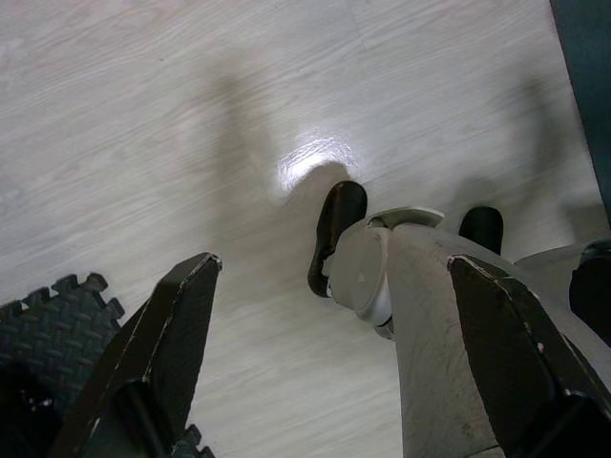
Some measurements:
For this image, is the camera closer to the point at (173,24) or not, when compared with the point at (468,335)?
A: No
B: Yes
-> A
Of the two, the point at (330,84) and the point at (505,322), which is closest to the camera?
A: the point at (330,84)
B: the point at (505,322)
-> B
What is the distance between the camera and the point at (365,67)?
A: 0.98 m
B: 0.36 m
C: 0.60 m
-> C
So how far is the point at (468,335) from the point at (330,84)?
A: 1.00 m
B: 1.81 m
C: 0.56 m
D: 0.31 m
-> C
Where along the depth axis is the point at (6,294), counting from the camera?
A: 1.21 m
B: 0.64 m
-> B
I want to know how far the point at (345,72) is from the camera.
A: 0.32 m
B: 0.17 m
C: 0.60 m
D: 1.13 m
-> C
